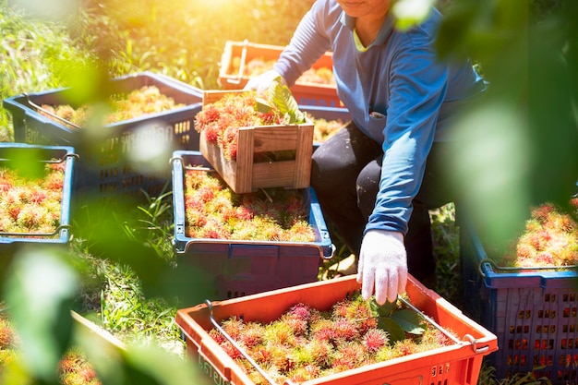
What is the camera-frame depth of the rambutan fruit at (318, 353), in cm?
197.3
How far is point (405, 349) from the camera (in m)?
1.984
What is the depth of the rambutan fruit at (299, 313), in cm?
213.3
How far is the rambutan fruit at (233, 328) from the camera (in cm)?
202.7
